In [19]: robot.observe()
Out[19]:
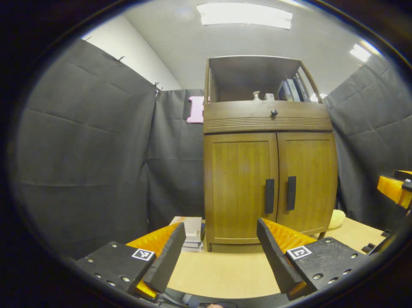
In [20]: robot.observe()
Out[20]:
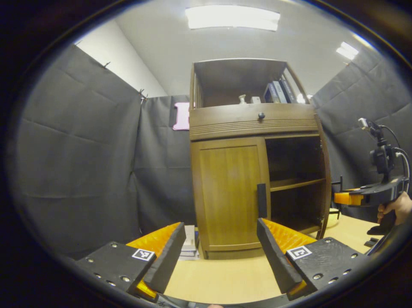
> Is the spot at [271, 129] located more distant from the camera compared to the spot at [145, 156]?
no
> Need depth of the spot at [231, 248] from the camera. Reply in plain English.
The spot at [231, 248] sits about 449 millimetres away.
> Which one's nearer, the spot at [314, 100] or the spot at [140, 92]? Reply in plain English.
That's the spot at [314, 100].
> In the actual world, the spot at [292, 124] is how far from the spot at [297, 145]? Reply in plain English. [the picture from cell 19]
Close to 98 millimetres.
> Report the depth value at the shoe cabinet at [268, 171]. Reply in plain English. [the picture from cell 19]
Looks like 470 millimetres.
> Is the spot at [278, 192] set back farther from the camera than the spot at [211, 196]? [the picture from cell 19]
no
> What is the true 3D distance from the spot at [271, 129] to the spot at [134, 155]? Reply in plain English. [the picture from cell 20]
I get 1172 millimetres.
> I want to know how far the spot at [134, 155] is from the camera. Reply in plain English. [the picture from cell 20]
1184 millimetres from the camera.
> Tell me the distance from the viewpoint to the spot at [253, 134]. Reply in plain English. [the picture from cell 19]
The camera is 507 millimetres from the spot at [253, 134].
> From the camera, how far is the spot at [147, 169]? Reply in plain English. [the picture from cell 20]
The camera is 1154 millimetres from the spot at [147, 169].
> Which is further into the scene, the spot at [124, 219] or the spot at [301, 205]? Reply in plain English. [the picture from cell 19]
I'd go with the spot at [124, 219].
